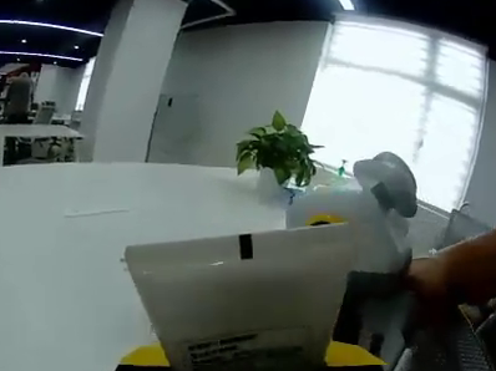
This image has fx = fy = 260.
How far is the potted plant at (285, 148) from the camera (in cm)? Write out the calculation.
Actual size ≈ 30.3 cm
Edges: (259, 180), (301, 130)
Apparent size = √((301 − 259)² + (180 − 130)²) = 65 px
Depth = focal length × actual size / apparent size = 260 × 30.3 / 65 = 121.2 cm
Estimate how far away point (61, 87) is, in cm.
446.0
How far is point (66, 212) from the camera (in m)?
0.51
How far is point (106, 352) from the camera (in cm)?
23.3
